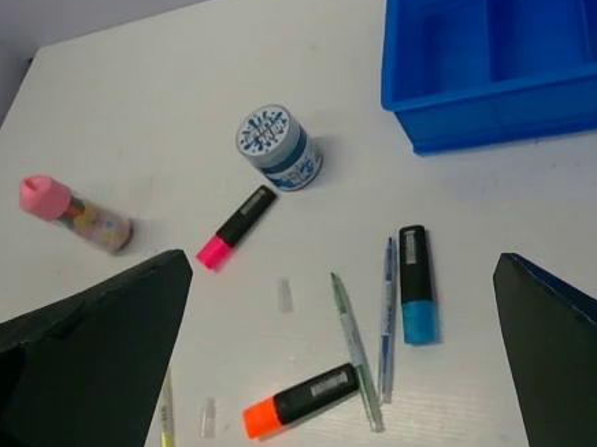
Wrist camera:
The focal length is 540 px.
From where the picture was taken, the point at (10, 279) is about 73.5 centimetres away.
The point at (60, 90) and the markers seen at (301, 399) are 68.0 centimetres apart.
The estimated distance from the point at (438, 278) to the point at (186, 12) is 59.6 centimetres.
As the crow flies, the point at (123, 212) to the point at (481, 64) is 45.5 centimetres.
The depth of the markers seen at (301, 399) is 45.5 centimetres.
Looking through the camera, the point at (481, 64) is about 52.3 centimetres away.
